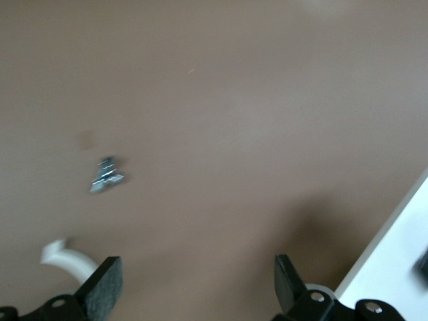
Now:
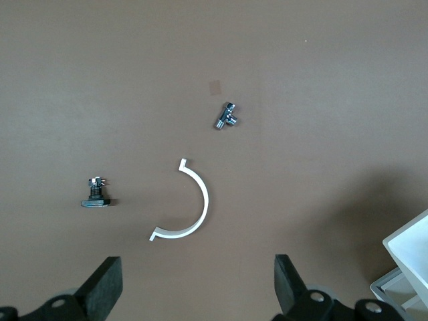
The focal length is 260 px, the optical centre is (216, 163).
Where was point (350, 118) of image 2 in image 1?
[258, 150]
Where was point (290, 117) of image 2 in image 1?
[189, 161]
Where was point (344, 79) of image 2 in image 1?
[243, 109]
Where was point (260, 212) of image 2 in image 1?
[175, 287]
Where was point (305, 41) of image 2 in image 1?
[191, 71]
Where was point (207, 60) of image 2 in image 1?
[71, 107]
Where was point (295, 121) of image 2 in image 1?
[196, 165]
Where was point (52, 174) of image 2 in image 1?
out of view
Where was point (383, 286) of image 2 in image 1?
out of view
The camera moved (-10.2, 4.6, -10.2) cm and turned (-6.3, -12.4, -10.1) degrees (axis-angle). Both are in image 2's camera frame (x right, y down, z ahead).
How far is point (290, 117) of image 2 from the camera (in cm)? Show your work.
Match in image 1: (189, 161)
Lens distortion: small
Without the rotation = (189, 161) rotated by (6.3, 12.4, 10.1) degrees = (249, 133)
Shift in x = 249 - 290 = -41 px
Pixels from centre = 249 - 216 = 33 px
Depth = (focal length * move right - pixels from centre * move ahead) / shift = (260 * (-10.2) - 33 * (-10.2)) / (-41) = (-2652 - (-336.6)) / (-41) = -2315.4 / (-41) = 56.5 cm
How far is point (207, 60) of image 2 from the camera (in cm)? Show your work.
Match in image 1: (71, 107)
Lens distortion: small
Without the rotation = (71, 107) rotated by (6.3, 12.4, 10.1) degrees = (147, 64)
Shift in x = 147 - 207 = -60 px
Pixels from centre = 147 - 216 = -69 px
Depth = (focal length * move right - pixels from centre * move ahead) / shift = (260 * (-10.2) - (-69) * (-10.2)) / (-60) = (-2652 - 703.8) / (-60) = -3355.8 / (-60) = 55.9 cm
